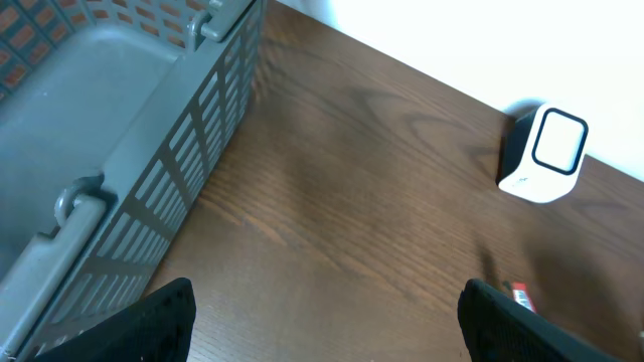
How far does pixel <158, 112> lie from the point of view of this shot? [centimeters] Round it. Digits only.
17
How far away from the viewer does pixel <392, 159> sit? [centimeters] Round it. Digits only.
48
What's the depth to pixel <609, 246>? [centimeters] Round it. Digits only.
51
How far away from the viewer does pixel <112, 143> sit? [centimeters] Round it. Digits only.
39
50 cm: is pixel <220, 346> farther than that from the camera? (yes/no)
no
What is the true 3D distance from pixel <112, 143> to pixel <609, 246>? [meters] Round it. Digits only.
0.73
